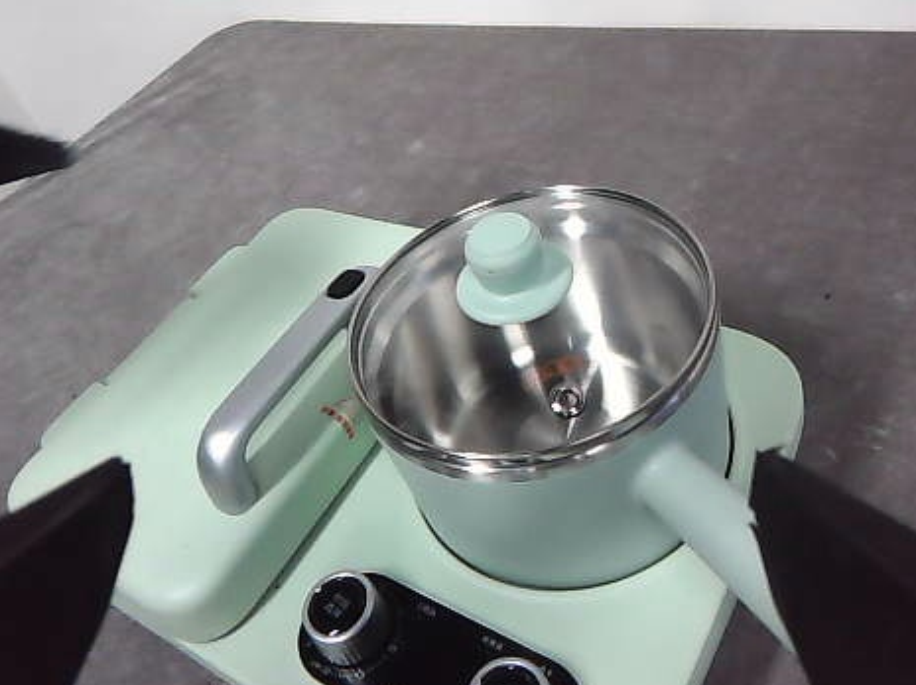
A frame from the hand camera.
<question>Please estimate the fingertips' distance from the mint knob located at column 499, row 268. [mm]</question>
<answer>225 millimetres.</answer>
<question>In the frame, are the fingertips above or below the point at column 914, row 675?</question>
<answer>Above.</answer>
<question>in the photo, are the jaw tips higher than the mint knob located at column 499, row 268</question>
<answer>No.</answer>
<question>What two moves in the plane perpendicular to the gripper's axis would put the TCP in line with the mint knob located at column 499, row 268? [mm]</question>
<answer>22 millimetres to the right, 52 millimetres down.</answer>
